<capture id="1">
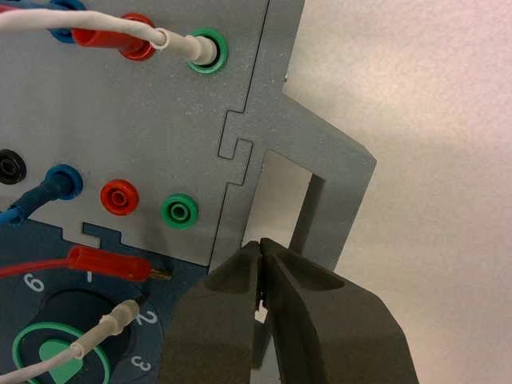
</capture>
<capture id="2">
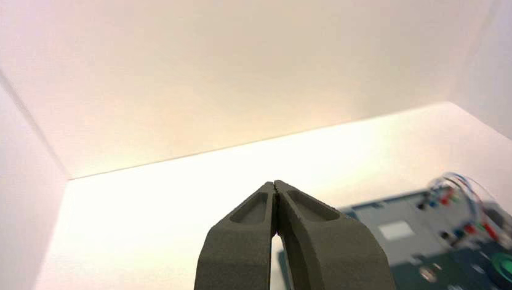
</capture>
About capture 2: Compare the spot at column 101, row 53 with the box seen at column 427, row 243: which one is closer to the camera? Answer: box seen at column 427, row 243
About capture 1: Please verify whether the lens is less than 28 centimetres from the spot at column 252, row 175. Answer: Yes.
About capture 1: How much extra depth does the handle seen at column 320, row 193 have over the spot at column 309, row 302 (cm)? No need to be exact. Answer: 4
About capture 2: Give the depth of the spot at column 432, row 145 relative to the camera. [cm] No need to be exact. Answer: 66
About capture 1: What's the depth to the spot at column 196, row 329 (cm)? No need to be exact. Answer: 7
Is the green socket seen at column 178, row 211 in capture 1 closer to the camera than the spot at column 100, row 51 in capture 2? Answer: Yes.
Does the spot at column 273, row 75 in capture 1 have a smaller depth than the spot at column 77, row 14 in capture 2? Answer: Yes.
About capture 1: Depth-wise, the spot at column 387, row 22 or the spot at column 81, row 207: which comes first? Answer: spot at column 81, row 207
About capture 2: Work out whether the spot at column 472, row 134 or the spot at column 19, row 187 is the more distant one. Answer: spot at column 472, row 134
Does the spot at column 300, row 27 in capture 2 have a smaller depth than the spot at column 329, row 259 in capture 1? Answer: No.
